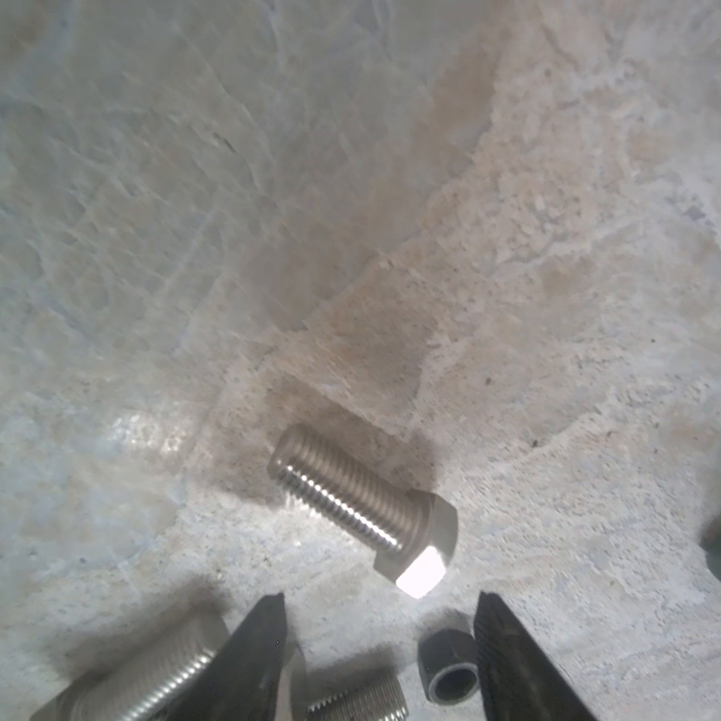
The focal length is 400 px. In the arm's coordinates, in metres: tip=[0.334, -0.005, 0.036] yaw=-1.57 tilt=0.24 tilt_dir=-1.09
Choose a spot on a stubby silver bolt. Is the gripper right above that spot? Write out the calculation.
Stubby silver bolt: at (407, 524)
Going straight down, the gripper lands at: (366, 570)
Error right in the picture ~ 0.010 m
Error up in the picture ~ 0.013 m
Picture right, in the arm's axes = (cos(yaw), sin(yaw)) = (cos(-1.57), sin(-1.57)) = (0.001, -1.000)
Picture up, in the arm's axes = (-sin(yaw), cos(yaw)) = (1.000, 0.001)
Move = error right * picture right + error up * picture up = 0.010 * (0.001, -1.000) + 0.013 * (1.000, 0.001) = (0.013, -0.010) m
Goal = tip + move = (0.334, -0.005) + (0.013, -0.010) = (0.347, -0.015) m
Distance to move = sqrt(0.013**2 + (-0.010)**2) = 0.016 m
Lined up (within 0.02 m)? 0.016 < 0.02, so yes
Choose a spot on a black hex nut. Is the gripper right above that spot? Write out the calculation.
Black hex nut: at (446, 652)
Going straight down, the gripper lands at: (366, 570)
Error right in the picture ~ 0.029 m
Error up in the picture ~ -0.048 m
Picture right, in the arm's axes = (cos(yaw), sin(yaw)) = (cos(-1.57), sin(-1.57)) = (0.001, -1.000)
Picture up, in the arm's axes = (-sin(yaw), cos(yaw)) = (1.000, 0.001)
Move = error right * picture right + error up * picture up = 0.029 * (0.001, -1.000) + (-0.048) * (1.000, 0.001) = (-0.048, -0.029) m
Goal = tip + move = (0.334, -0.005) + (-0.048, -0.029) = (0.286, -0.034) m
Distance to move = sqrt((-0.048)**2 + (-0.029)**2) = 0.056 m
Lined up (within 0.02 m)? 0.056 >= 0.02, so no
